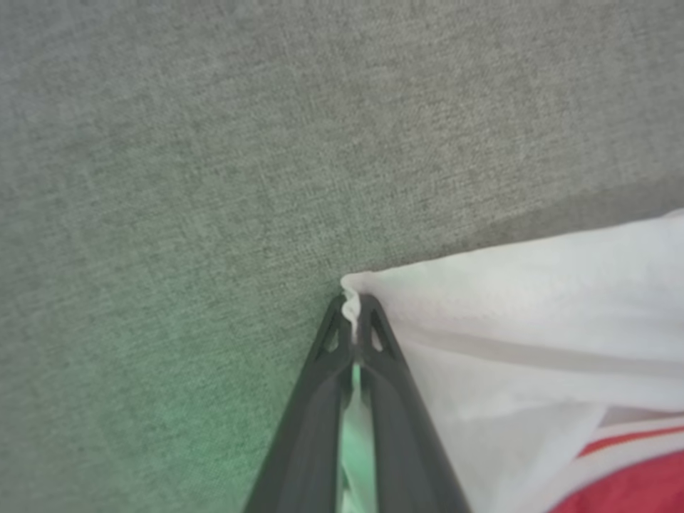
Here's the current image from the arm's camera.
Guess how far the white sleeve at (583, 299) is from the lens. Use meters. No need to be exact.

About 0.10 m from the camera.

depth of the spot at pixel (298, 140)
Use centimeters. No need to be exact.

Approximately 9 cm.

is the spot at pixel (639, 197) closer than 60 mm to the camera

no

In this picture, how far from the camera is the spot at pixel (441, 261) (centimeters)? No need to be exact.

About 10 cm.

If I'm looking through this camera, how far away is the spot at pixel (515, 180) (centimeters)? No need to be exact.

10 cm.

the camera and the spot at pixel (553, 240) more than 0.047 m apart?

yes

